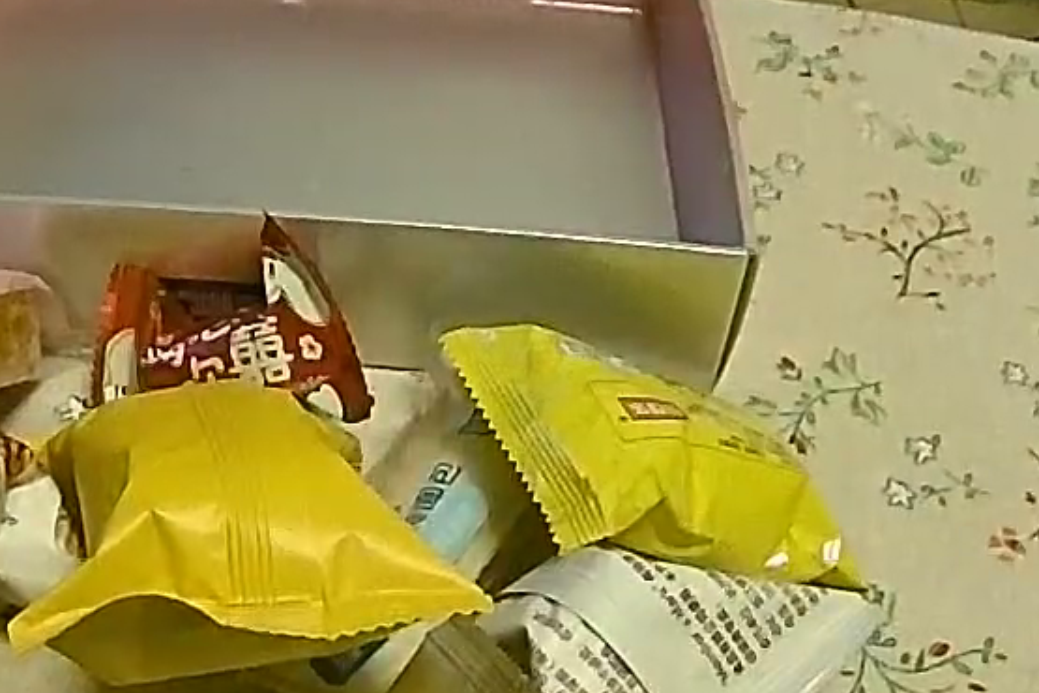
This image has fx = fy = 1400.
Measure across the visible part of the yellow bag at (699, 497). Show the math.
Physical size ≈ 8.6 cm
Edges: (478, 406), (843, 557)
Apparent size = √((843 − 478)² + (557 − 406)²) = 395 px
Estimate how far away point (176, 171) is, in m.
0.407
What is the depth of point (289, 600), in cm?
21.9
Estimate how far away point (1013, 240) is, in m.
0.414
